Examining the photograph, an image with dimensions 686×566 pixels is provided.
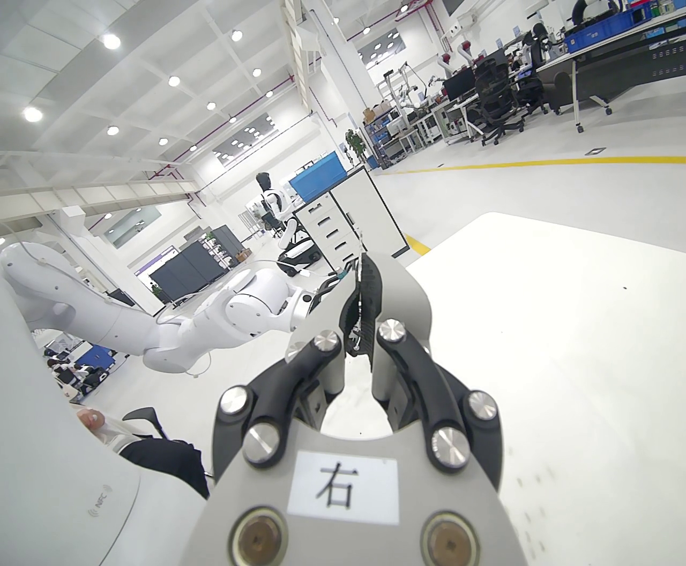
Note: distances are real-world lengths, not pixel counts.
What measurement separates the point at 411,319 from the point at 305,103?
8026mm

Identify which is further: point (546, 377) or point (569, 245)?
point (569, 245)

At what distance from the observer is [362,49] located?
6.214 m

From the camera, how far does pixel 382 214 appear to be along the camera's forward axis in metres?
2.414

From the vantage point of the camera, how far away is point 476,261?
0.538m

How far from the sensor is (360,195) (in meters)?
2.324

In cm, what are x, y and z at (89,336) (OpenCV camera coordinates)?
(-46.7, 12.7, 41.8)

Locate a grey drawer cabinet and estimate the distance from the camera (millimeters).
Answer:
[344, 226], 2401 millimeters

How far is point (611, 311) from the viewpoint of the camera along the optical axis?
0.978 ft

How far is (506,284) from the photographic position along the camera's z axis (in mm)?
440

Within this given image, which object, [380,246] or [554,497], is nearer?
[554,497]

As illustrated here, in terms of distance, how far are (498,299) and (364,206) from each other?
2038mm

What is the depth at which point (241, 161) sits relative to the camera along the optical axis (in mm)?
6738

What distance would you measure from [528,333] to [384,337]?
1.152 ft

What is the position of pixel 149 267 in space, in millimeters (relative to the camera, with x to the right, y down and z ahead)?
(-5212, 19, 6408)

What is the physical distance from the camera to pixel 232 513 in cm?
5.4

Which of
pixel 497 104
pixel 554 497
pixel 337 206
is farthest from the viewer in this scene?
pixel 497 104

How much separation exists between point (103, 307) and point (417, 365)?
1.927ft
